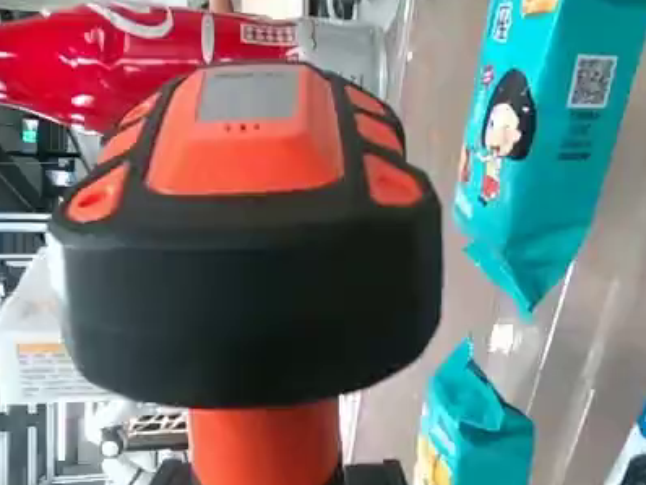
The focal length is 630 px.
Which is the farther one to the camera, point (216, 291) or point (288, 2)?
point (288, 2)

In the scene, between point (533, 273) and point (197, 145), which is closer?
point (197, 145)

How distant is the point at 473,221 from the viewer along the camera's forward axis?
22.8 centimetres

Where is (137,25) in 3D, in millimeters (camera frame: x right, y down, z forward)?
(-69, -80, 239)

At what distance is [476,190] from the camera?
0.733 feet

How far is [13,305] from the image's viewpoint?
0.905 ft

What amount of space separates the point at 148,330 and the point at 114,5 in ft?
0.664

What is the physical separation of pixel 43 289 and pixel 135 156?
8.91 inches

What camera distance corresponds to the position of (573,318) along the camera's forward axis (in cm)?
37.4

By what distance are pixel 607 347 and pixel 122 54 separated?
282 millimetres

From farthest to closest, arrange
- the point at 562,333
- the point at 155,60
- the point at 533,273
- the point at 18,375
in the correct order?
the point at 562,333
the point at 18,375
the point at 155,60
the point at 533,273

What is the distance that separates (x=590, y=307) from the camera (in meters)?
0.360

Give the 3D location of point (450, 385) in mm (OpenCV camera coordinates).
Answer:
(53, 59, 256)

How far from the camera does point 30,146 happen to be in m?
5.720

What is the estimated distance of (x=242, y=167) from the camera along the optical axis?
8.7 centimetres

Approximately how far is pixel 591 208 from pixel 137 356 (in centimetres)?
17.6

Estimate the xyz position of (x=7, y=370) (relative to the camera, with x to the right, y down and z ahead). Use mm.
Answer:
(-132, 54, 259)

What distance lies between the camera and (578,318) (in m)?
0.370

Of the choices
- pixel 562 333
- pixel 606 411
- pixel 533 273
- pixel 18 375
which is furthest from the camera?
pixel 562 333

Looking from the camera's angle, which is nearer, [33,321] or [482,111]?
[482,111]

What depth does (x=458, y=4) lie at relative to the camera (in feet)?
1.821

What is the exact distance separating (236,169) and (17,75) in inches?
7.49

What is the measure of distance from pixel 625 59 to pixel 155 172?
0.520 ft
